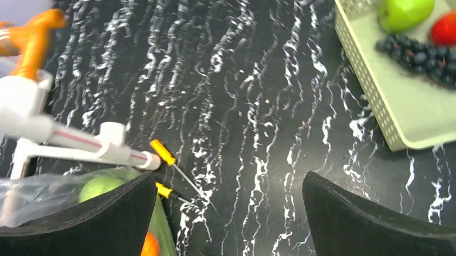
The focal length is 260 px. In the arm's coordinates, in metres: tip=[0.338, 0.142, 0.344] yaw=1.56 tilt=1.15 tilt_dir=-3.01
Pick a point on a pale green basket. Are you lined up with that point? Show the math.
Pale green basket: at (427, 115)
Where the gripper would land, going straight down: (282, 198)
Error right in the image ≈ 0.251 m
Error up in the image ≈ 0.132 m
Image right, in the arm's axes = (cos(yaw), sin(yaw)) = (cos(1.56), sin(1.56)) = (0.011, 1.000)
Image up, in the arm's axes = (-sin(yaw), cos(yaw)) = (-1.000, 0.011)
Move = error right · image right + error up · image up = 0.251 · (0.011, 1.000) + 0.132 · (-1.000, 0.011) = (-0.129, 0.252) m
Target = tip + move = (0.338, 0.142) + (-0.129, 0.252) = (0.209, 0.394) m
Distance to move = √((-0.129)² + 0.252²) = 0.283 m
Lined up (within 0.02 m)? 0.283 ≥ 0.02, so no
